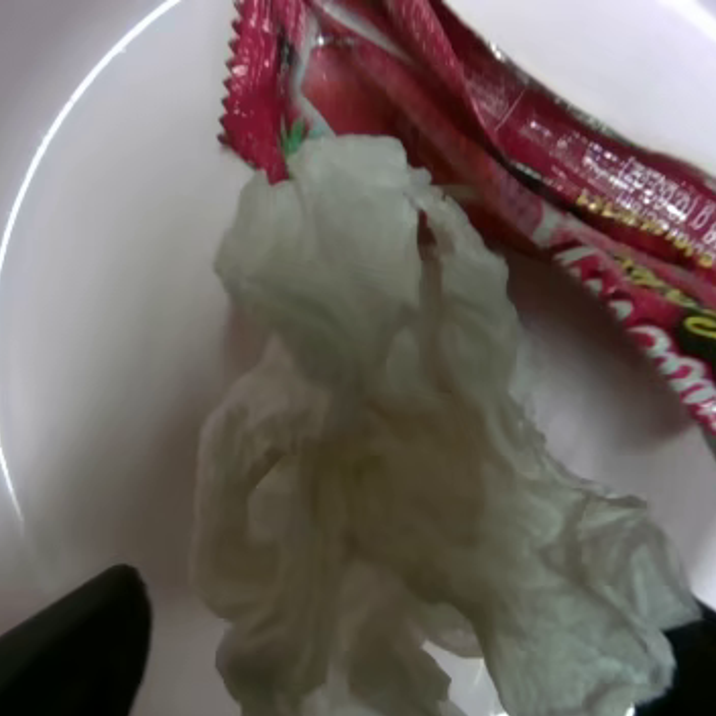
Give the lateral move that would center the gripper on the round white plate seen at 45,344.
5.8 cm left
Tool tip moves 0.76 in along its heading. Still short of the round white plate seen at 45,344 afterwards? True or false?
true
